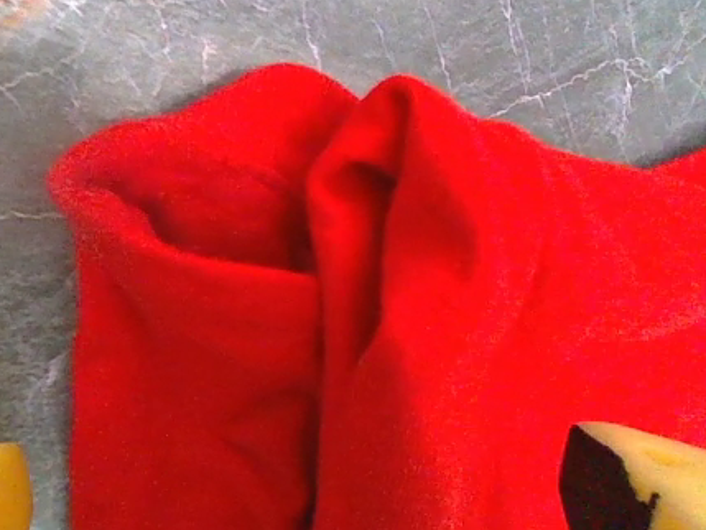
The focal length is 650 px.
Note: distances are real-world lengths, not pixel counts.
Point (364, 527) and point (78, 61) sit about 8.1 cm from each other.
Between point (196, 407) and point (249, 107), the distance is 4.9 cm.
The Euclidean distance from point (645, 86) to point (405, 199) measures 8.8 cm.
